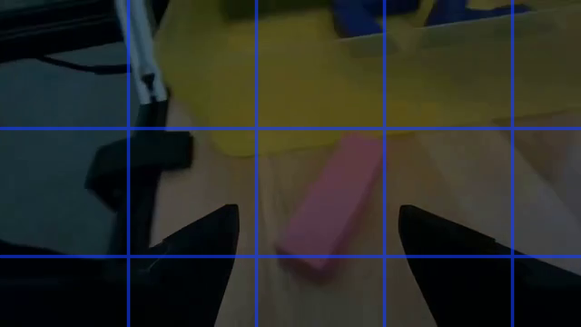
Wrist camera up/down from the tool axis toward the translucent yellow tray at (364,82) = up
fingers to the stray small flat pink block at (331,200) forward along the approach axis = 2.8 cm
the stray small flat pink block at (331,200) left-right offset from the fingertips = 0.8 cm right
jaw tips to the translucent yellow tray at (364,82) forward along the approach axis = 5.0 cm
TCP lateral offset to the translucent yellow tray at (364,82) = 2.3 cm right
